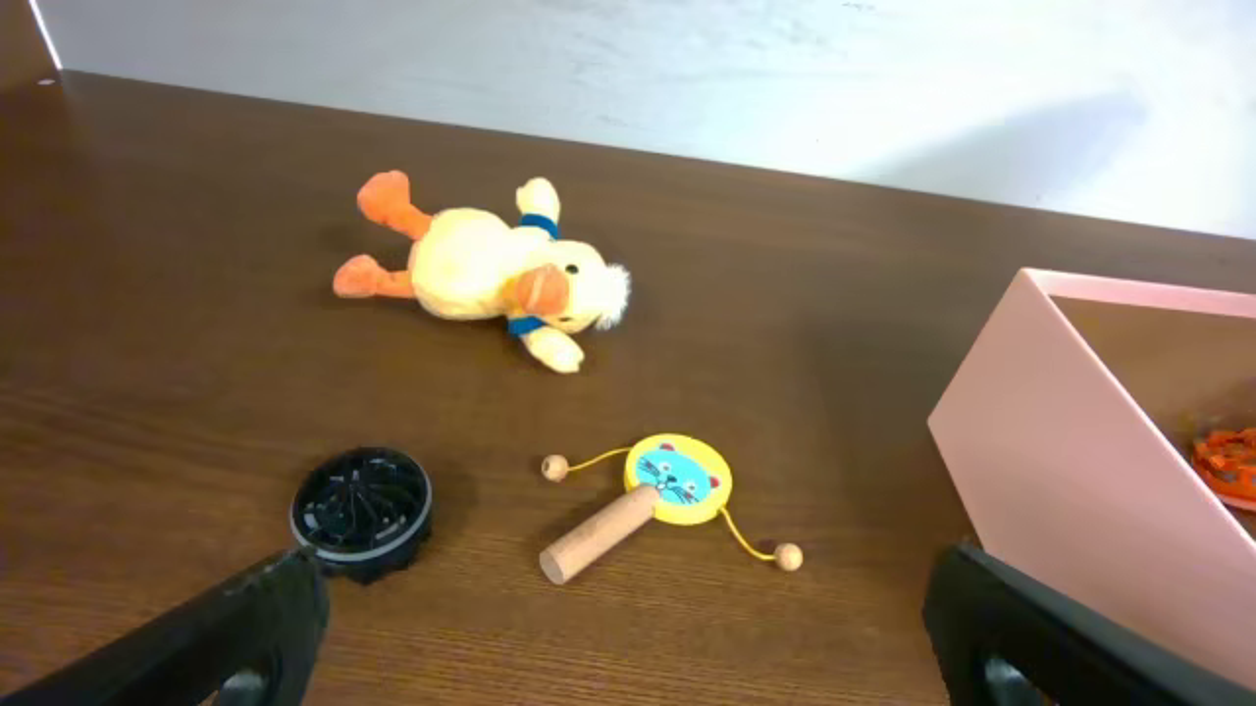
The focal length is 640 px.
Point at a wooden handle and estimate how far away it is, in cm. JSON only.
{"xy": [585, 542], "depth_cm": 25.1}
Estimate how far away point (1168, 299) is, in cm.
28.4
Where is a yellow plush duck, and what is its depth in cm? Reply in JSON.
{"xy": [491, 271], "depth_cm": 33.7}
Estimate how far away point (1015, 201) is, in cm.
60.4
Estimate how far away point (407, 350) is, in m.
0.346
